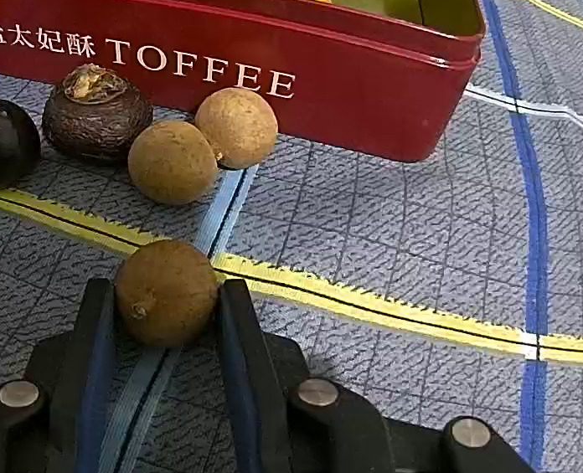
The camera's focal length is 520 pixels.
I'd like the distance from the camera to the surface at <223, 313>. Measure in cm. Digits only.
10.9

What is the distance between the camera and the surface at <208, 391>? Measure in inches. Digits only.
4.7

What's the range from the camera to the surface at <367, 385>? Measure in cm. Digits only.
12.9

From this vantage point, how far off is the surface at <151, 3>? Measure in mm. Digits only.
131

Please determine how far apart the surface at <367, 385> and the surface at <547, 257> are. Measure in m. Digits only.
0.082

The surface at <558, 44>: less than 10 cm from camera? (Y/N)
N

